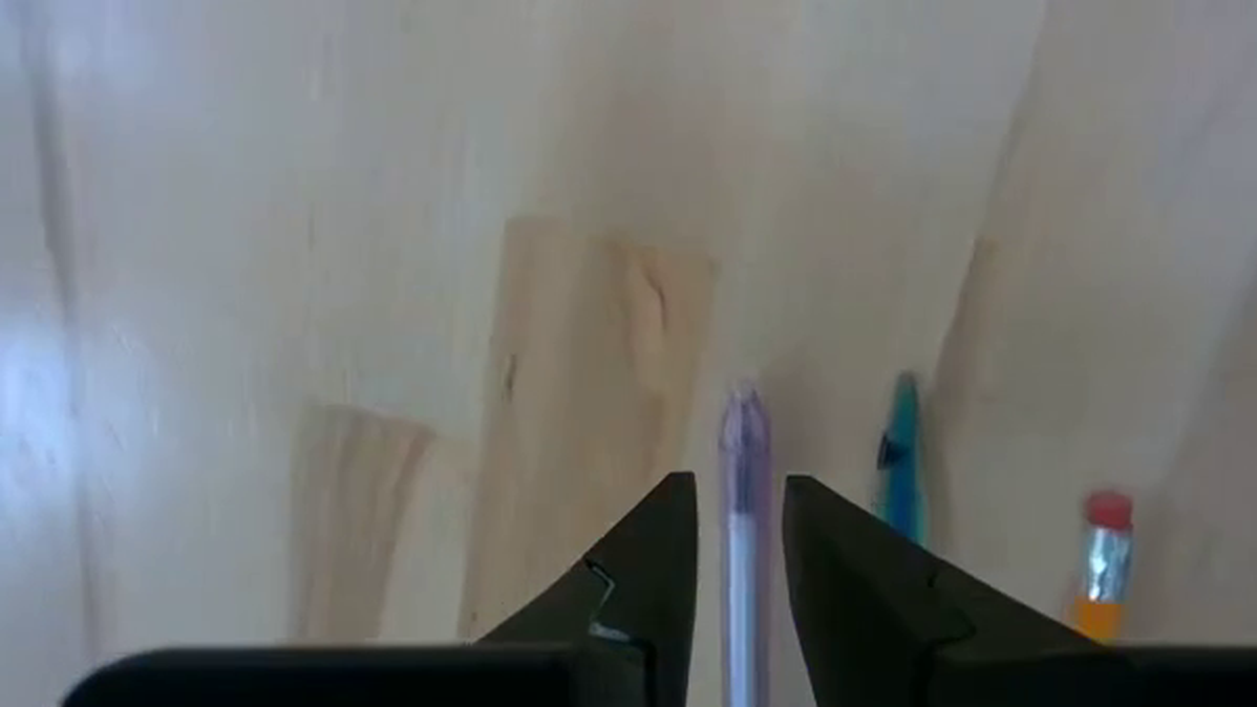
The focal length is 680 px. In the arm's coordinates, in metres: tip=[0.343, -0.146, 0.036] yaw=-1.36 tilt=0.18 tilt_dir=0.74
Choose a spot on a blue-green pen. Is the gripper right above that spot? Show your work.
Blue-green pen: at (903, 454)
Spot straight below the gripper: (741, 444)
Gap right in the picture ≈ 0.033 m
Gap up in the picture ≈ -0.001 m
Picture right, in the arm's axes = (cos(yaw), sin(yaw)) = (cos(-1.36), sin(-1.36)) = (0.209, -0.978)
Picture up, in the arm's axes = (-sin(yaw), cos(yaw)) = (0.978, 0.209)
Move = gap right * picture right + gap up * picture up = 0.033 * (0.209, -0.978) + (-0.001) * (0.978, 0.209) = (0.006, -0.032) m
Target = tip + move = (0.343, -0.146) + (0.006, -0.032) = (0.349, -0.178) m
Distance to move = sqrt(0.006^2 + (-0.032)^2) = 0.033 m
Lined up (within 0.02 m)? 0.033 >= 0.02, so no
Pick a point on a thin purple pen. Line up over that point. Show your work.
Thin purple pen: at (743, 473)
Spot straight below the gripper: (741, 444)
Gap right in the picture ≈ 0.001 m
Gap up in the picture ≈ -0.006 m
Picture right, in the arm's axes = (cos(yaw), sin(yaw)) = (cos(-1.36), sin(-1.36)) = (0.209, -0.978)
Picture up, in the arm's axes = (-sin(yaw), cos(yaw)) = (0.978, 0.209)
Move = gap right * picture right + gap up * picture up = 0.001 * (0.209, -0.978) + (-0.006) * (0.978, 0.209) = (-0.006, -0.002) m
Target = tip + move = (0.343, -0.146) + (-0.006, -0.002) = (0.337, -0.148) m
Distance to move = sqrt((-0.006)^2 + (-0.002)^2) = 0.006 m
Lined up before moving (within 0.02 m)? 0.006 < 0.02, so yes
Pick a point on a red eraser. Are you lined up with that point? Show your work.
Red eraser: at (1109, 510)
Spot straight below the gripper: (741, 444)
Gap right in the picture ≈ 0.074 m
Gap up in the picture ≈ -0.012 m
Picture right, in the arm's axes = (cos(yaw), sin(yaw)) = (cos(-1.36), sin(-1.36)) = (0.209, -0.978)
Picture up, in the arm's axes = (-sin(yaw), cos(yaw)) = (0.978, 0.209)
Move = gap right * picture right + gap up * picture up = 0.074 * (0.209, -0.978) + (-0.012) * (0.978, 0.209) = (0.004, -0.075) m
Target = tip + move = (0.343, -0.146) + (0.004, -0.075) = (0.347, -0.221) m
Distance to move = sqrt(0.004^2 + (-0.075)^2) = 0.075 m
Lined up (within 0.02 m)? 0.075 >= 0.02, so no
